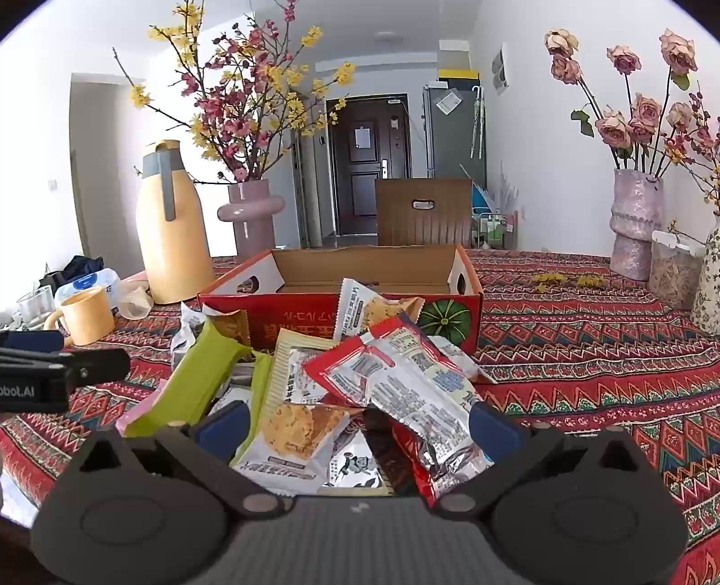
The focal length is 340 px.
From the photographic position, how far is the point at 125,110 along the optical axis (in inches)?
105.29

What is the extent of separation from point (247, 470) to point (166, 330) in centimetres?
37.8

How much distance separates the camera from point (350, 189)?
4922 mm

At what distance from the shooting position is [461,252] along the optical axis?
1.601 ft

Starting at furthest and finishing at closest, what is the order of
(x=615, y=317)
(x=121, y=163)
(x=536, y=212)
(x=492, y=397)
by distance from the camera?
(x=121, y=163) > (x=536, y=212) > (x=615, y=317) > (x=492, y=397)

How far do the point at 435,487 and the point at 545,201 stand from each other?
5.527 ft

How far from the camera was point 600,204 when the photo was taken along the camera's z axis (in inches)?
36.50

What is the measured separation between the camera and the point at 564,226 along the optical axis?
126.1 cm

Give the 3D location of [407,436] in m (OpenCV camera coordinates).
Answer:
(0.030, 0.088, 0.192)

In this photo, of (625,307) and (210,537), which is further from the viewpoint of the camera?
(625,307)

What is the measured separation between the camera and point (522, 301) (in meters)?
0.478

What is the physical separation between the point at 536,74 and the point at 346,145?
146.52 inches

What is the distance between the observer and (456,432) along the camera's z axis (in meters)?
0.189

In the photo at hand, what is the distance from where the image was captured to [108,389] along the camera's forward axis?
30.8 cm

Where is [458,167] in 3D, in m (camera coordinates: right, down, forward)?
(0.940, -1.215, 2.981)

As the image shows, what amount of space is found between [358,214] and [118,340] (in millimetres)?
4758

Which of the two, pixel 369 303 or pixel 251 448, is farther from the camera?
pixel 369 303
